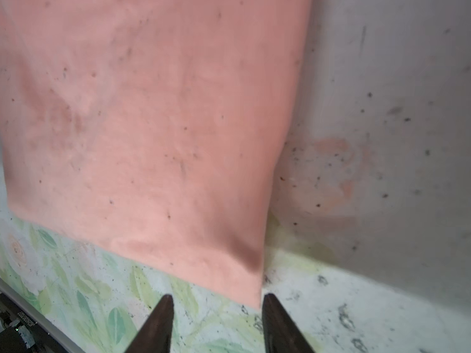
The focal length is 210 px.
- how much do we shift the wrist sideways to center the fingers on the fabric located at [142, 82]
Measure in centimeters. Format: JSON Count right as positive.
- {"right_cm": -3.4}
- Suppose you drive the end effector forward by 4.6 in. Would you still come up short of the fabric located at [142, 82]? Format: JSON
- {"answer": false}
